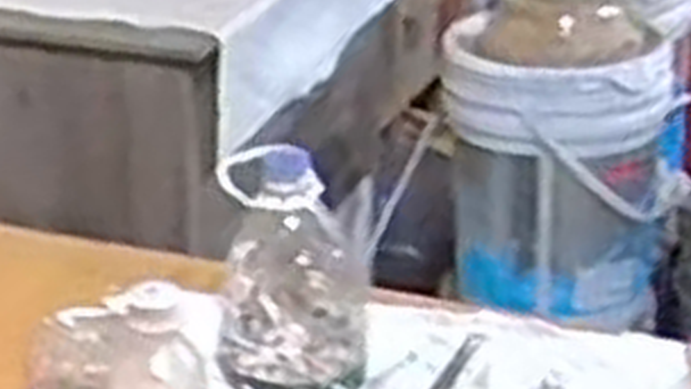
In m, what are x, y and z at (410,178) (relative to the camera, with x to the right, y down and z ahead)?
(0.100, -0.024, 2.426)

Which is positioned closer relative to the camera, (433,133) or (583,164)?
(583,164)

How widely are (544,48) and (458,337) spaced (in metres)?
0.925

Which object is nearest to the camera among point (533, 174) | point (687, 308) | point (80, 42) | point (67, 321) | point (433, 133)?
point (67, 321)

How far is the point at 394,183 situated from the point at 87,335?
142.8 cm

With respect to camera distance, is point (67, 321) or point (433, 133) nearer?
point (67, 321)

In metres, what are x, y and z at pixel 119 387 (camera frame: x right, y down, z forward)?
(-0.126, 0.108, 0.862)

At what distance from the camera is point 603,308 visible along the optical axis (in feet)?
6.897

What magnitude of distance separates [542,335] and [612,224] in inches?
37.57

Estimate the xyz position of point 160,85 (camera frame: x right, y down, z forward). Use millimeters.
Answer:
(-202, -119, 1700)

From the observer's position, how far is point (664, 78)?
6.154ft

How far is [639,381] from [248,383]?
0.279 metres

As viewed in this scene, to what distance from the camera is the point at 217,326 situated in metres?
1.039

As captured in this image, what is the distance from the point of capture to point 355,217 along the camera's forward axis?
7.746ft

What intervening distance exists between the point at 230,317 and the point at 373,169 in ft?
4.216

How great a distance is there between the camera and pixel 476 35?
2.023 meters

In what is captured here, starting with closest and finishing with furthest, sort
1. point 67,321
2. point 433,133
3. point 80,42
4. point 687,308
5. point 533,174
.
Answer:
1. point 67,321
2. point 80,42
3. point 533,174
4. point 687,308
5. point 433,133

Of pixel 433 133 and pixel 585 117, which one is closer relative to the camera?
pixel 585 117

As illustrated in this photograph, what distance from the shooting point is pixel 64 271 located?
1289mm

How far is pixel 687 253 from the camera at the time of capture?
2.122 m

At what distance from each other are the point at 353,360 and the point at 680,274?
1193 millimetres

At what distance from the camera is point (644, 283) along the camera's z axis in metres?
2.107

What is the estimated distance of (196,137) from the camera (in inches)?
65.89
